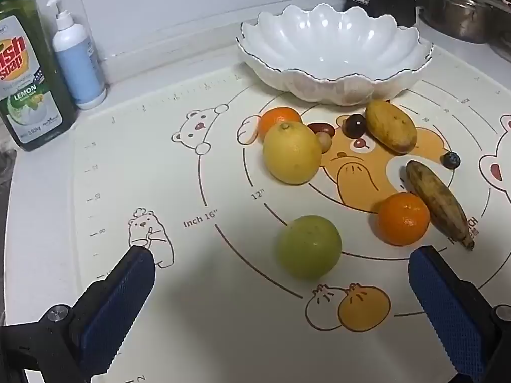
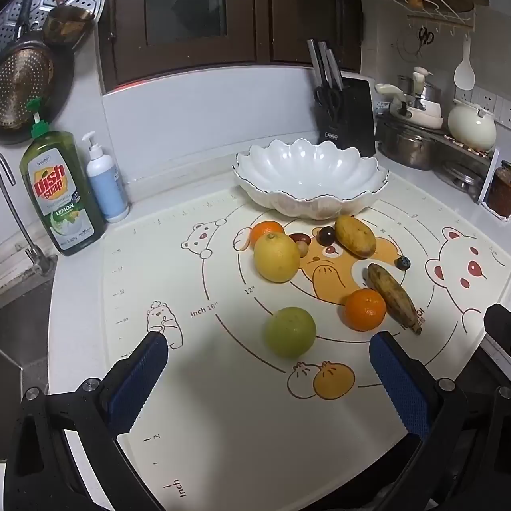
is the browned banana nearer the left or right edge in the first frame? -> right
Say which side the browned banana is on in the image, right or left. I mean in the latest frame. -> right
